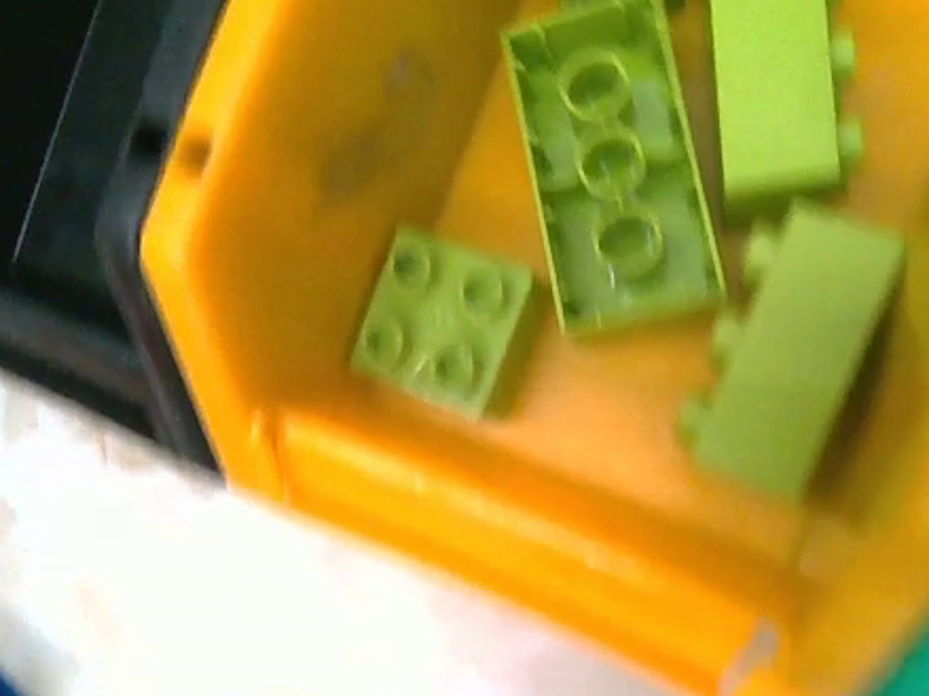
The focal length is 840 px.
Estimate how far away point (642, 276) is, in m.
0.162
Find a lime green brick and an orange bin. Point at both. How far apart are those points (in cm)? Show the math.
Lime green brick: pixel (824, 273), depth ≈ 13.8 cm
Orange bin: pixel (348, 115), depth ≈ 14.5 cm
Gap across the image ≈ 8.5 cm
Depth gap = 14.5 − 13.8 = 0.7 cm
Total distance = √(gap across the image² + depth gap²) = √(8.5² + 0.7²) = 8.5 cm
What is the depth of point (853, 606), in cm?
10.9
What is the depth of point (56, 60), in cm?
22.6
